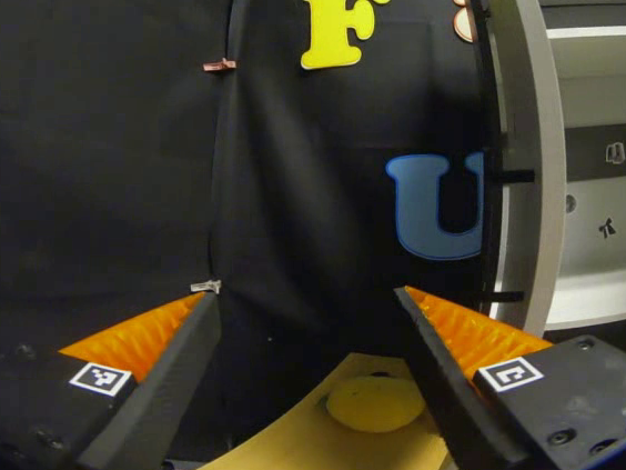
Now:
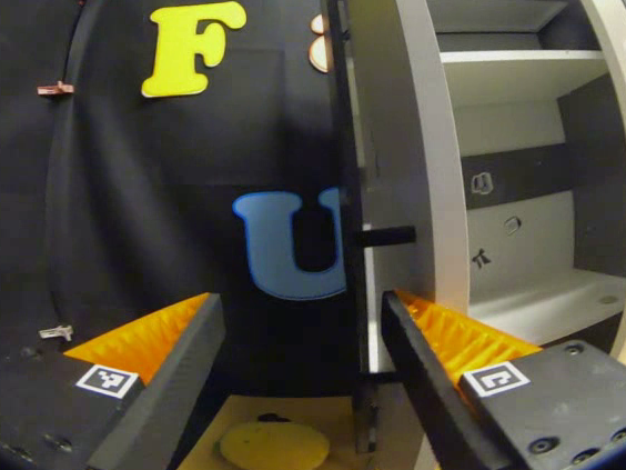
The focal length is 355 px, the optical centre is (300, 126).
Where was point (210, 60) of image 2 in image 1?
[362, 33]
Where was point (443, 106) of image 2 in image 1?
[545, 80]
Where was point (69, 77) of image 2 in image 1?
[231, 54]
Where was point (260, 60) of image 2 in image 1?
[408, 32]
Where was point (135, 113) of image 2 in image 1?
[296, 84]
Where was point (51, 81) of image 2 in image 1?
[216, 58]
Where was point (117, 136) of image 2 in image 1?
[279, 105]
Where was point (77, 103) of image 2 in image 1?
[240, 77]
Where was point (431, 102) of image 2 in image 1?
[536, 78]
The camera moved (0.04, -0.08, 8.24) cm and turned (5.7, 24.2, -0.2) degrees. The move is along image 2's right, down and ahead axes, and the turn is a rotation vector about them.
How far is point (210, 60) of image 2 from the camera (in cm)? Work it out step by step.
Same point in image 1: (362, 33)
Lens distortion: too large to triangulate
Depth by eye ≈ 93.6 cm
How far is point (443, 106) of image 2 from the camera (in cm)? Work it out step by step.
Same point in image 1: (545, 80)
Lens distortion: too large to triangulate
Depth by eye ≈ 14.7 cm
